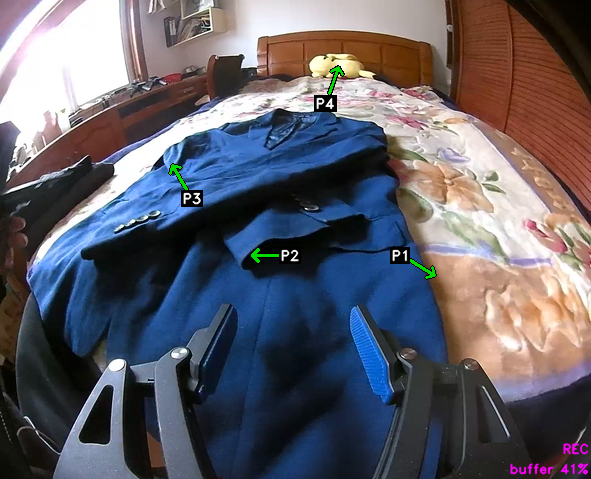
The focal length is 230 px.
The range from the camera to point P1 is 0.17 m.
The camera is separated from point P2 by 0.18 m.
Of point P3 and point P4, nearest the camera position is point P3.
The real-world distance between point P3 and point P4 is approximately 1.39 m.
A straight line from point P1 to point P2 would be 0.16 m long.
